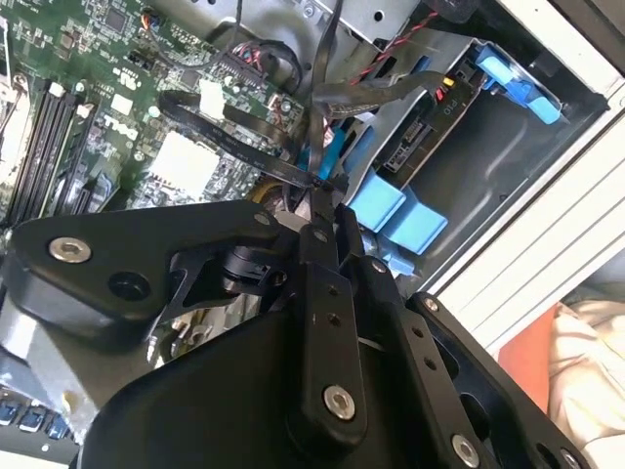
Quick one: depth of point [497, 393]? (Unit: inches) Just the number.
3.6
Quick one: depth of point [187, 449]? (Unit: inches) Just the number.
2.1
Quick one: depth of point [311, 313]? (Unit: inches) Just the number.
3.2
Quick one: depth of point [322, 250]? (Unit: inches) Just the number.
4.4
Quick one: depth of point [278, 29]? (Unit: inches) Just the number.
11.2
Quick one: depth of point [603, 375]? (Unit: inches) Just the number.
22.6
